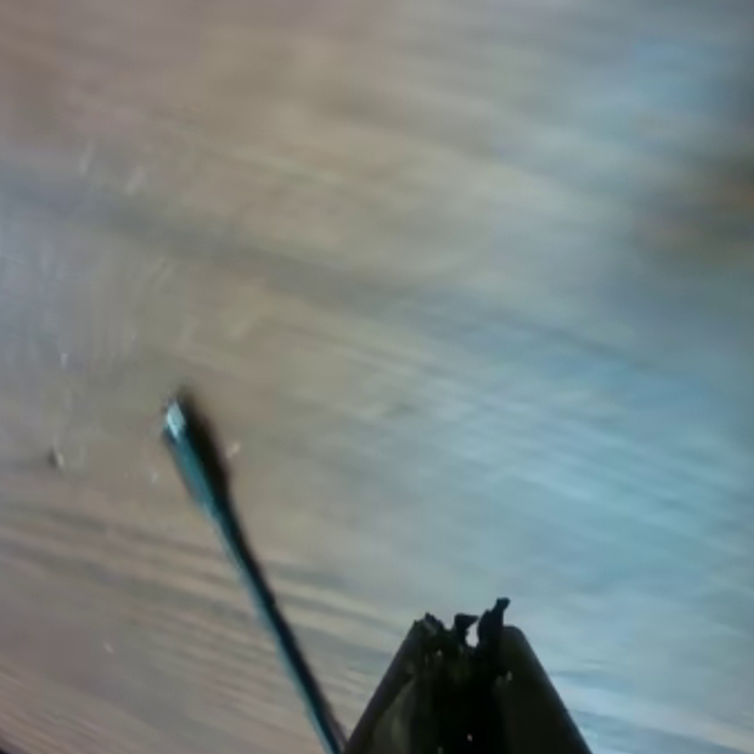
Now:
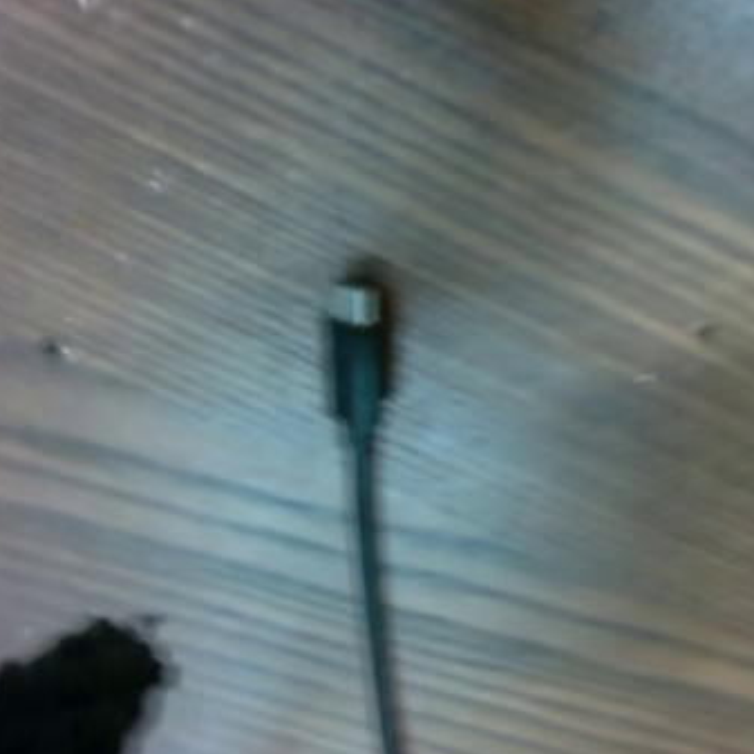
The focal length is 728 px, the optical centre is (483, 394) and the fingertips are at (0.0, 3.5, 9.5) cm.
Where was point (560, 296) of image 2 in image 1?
[291, 398]
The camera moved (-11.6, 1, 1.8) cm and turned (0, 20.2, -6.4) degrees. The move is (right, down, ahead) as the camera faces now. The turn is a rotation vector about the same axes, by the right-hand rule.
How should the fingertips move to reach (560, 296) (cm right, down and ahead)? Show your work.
Match in image 1: (291, 398)
Lens distortion: small
With the camera's turn undone = (291, 398) rotated by (0, -20.2, 6.4) degrees = (-25, 357)
Disparity in x = -25 - 560 = -585 px
Pixels from centre = -25 - 483 = -508 px
Depth = (focal length * move right - pixels from centre * move ahead) / disparity = (728 * (-11.6) - (-508) * 1.8) / (-585) = (-8444.8 - (-914.4)) / (-585) = -7530.4 / (-585) = 12.9 cm
Right of the camera = (x - centre x) * depth / focal length = (560 - 483) * 12.9 / 728 = 1.4 cm
Down from the camera = (y - centre y) * depth / focal length = (296 - 394) * 12.9 / 728 = -1.7 cm
Offset = (right, down, depth) - fingertips = (1.4, -1.7, 12.9) - (0.0, 3.5, 9.5) = (1.4, -5.2, 3.4) cm
Between the fingers? no
